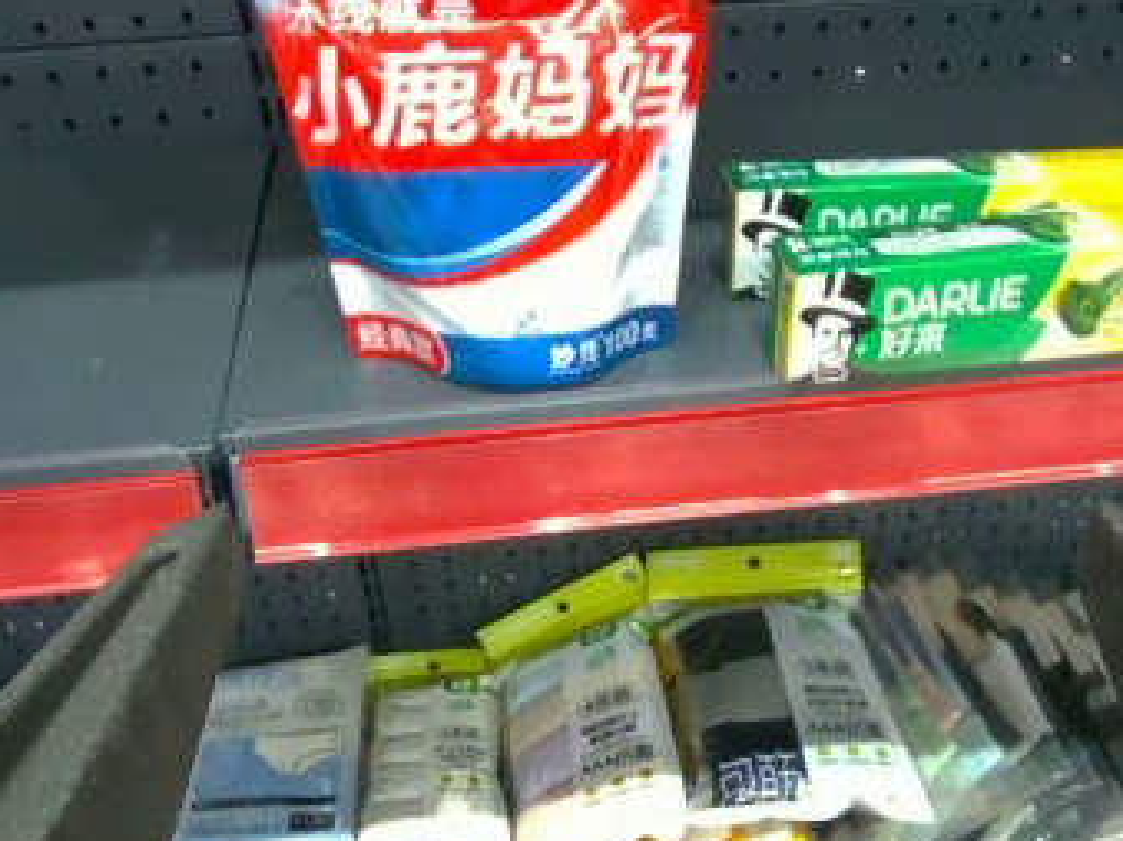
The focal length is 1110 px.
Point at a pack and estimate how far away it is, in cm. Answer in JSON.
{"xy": [488, 104], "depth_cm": 35.6}
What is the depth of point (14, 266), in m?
0.504
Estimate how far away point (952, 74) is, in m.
0.626
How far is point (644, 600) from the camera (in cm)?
78.5
